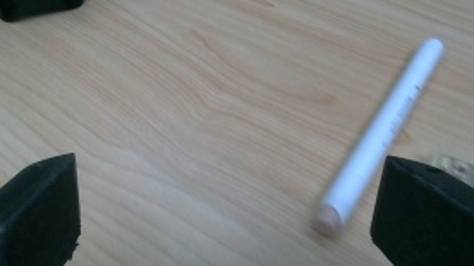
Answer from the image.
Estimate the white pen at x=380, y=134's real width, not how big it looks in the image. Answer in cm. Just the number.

1.3

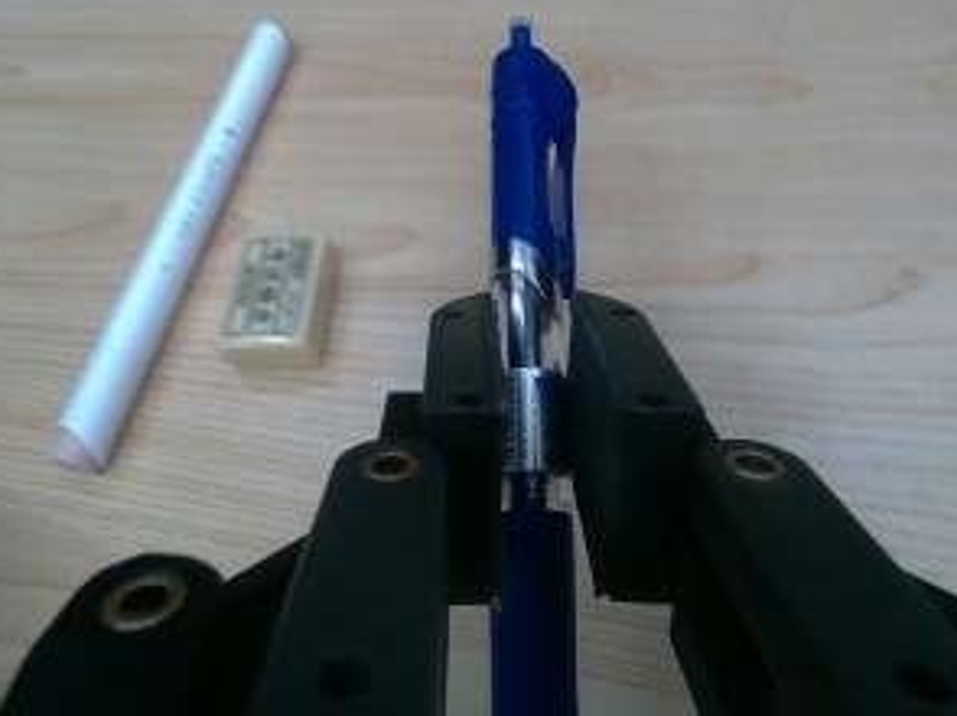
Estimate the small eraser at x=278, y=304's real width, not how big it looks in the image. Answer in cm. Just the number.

2.4

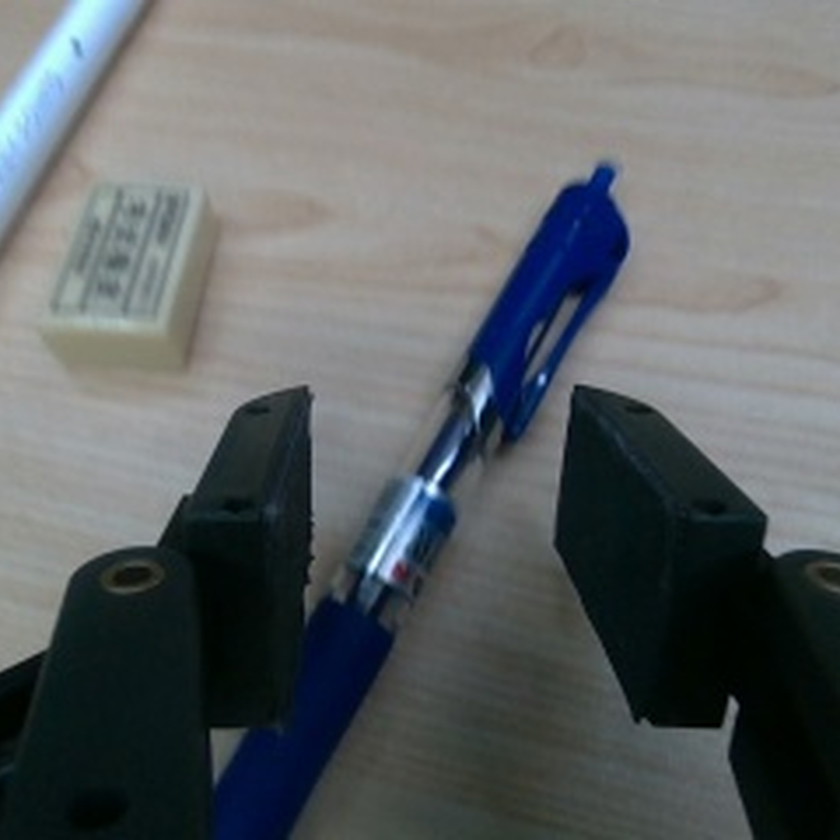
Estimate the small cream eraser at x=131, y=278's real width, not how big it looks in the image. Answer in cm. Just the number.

2.4

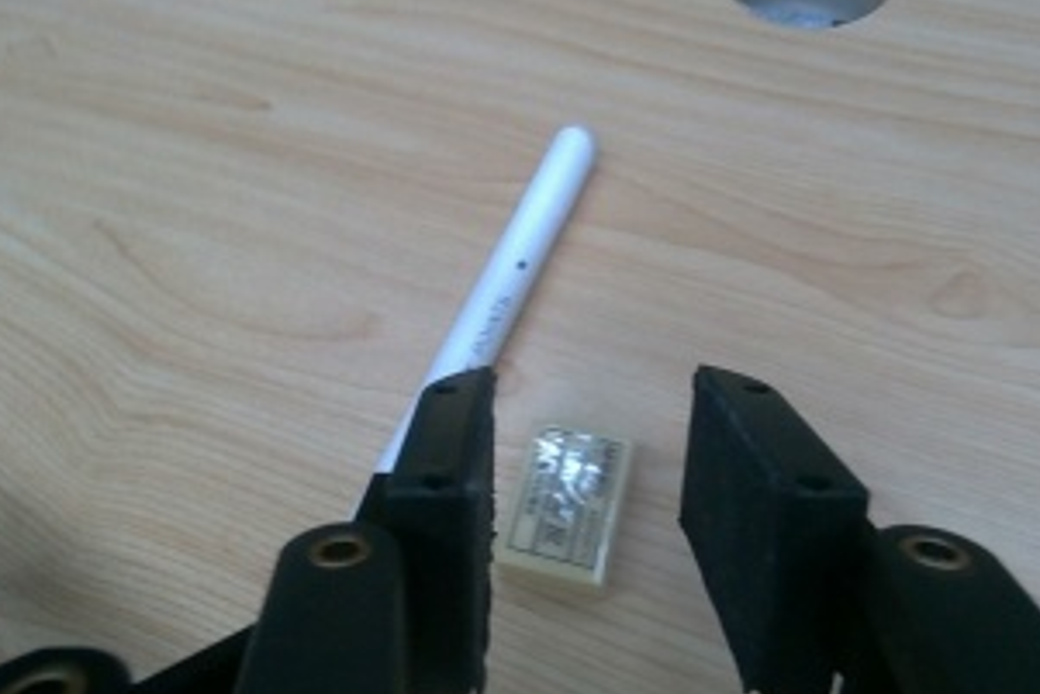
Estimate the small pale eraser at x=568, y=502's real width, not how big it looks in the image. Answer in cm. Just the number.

2.0

